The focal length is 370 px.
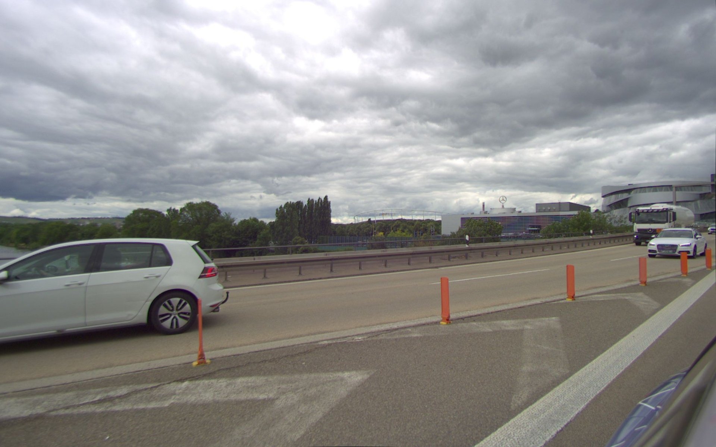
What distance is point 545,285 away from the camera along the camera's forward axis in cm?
934

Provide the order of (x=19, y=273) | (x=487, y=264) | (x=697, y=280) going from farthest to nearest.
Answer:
(x=487, y=264), (x=697, y=280), (x=19, y=273)

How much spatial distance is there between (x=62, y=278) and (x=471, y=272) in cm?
1166

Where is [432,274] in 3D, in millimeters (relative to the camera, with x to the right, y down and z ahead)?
(2745, 1862, 12897)

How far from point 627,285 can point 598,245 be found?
22027mm

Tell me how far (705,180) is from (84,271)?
76.3 metres

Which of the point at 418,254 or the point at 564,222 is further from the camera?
the point at 564,222

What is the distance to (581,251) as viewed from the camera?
2299 centimetres

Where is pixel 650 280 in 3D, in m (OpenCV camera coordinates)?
(7.65, 1.53, 9.53)

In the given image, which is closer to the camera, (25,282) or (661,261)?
(25,282)

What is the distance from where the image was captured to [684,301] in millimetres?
7110

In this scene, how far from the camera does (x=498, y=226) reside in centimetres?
7660

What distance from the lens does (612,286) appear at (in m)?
8.76

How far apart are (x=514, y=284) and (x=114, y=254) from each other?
894cm

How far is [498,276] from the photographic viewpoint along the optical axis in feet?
37.4

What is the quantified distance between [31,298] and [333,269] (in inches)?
410

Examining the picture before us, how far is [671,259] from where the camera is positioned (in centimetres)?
1573

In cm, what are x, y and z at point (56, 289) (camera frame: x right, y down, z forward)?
(-392, 89, 489)

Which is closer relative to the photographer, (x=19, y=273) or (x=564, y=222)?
(x=19, y=273)

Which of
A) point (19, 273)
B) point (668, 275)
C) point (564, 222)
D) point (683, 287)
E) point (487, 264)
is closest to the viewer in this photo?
point (19, 273)

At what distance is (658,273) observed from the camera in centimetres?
1103

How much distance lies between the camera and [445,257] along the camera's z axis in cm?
1874

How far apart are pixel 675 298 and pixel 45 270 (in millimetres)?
10771
